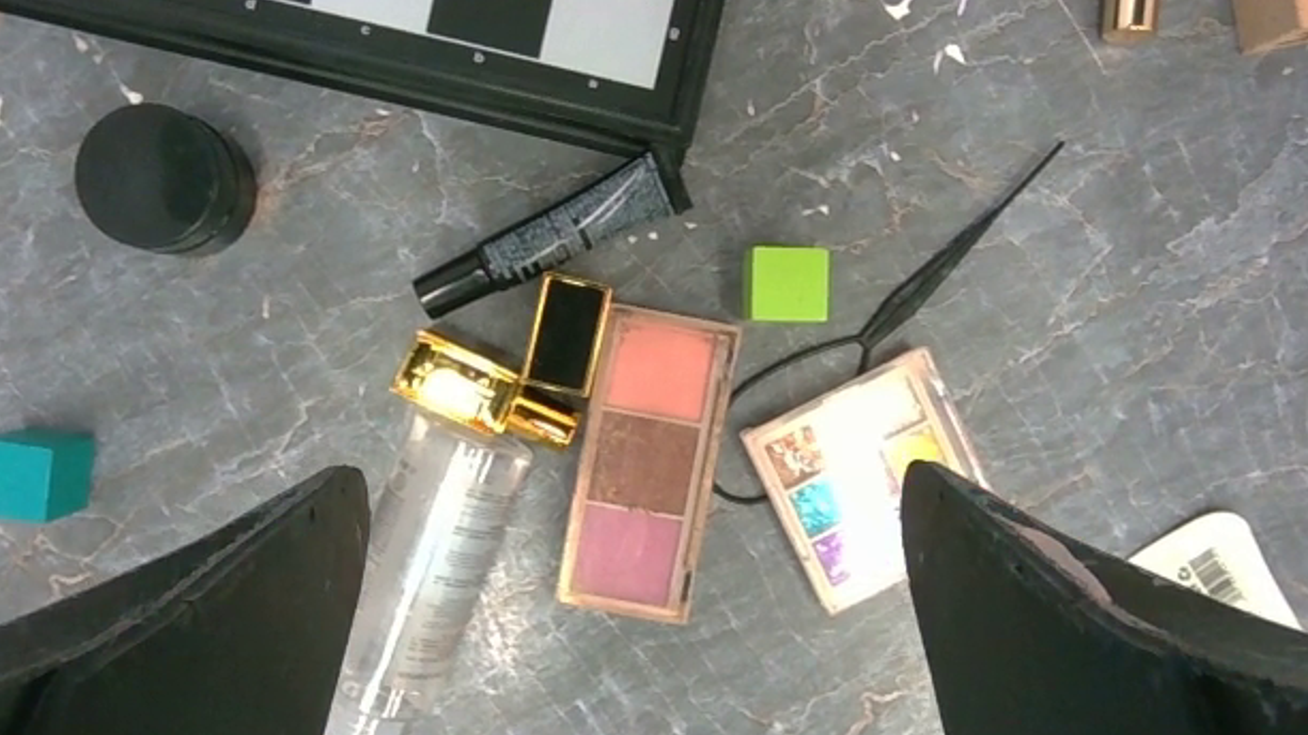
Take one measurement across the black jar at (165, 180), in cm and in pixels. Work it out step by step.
Actual span ≈ 4.4 cm
Edge pixels: (143, 248), (188, 114)
Span in the image = sqrt((188 - 143)^2 + (248 - 114)^2) = 141 px
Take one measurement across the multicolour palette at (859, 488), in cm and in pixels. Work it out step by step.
Actual span ≈ 7.2 cm
Edge pixels: (783, 526), (967, 436)
Span in the image = sqrt((967 - 783)^2 + (526 - 436)^2) = 205 px
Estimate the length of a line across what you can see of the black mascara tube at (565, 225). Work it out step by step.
Actual span ≈ 9.6 cm
Edge pixels: (415, 294), (678, 175)
Span in the image = sqrt((678 - 415)^2 + (294 - 175)^2) = 289 px
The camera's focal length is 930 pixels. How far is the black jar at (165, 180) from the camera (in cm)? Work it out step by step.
Distance = focal length * actual span / span in the image = 930 * 4.4 / 141 = 29.0 cm
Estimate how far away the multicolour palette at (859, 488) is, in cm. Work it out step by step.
Distance = focal length * actual span / span in the image = 930 * 7.2 / 205 = 32.7 cm
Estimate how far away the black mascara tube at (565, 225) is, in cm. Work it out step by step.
Distance = focal length * actual span / span in the image = 930 * 9.6 / 289 = 30.9 cm
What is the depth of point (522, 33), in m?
0.281
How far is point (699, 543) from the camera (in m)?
0.320
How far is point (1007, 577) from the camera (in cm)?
10.5
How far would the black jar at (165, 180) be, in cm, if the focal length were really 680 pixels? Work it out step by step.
Distance = focal length * actual span / span in the image = 680 * 4.4 / 141 = 21.2 cm
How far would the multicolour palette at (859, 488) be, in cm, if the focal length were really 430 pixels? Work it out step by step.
Distance = focal length * actual span / span in the image = 430 * 7.2 / 205 = 15.1 cm
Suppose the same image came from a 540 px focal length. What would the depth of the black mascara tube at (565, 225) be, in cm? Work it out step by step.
Distance = focal length * actual span / span in the image = 540 * 9.6 / 289 = 17.9 cm
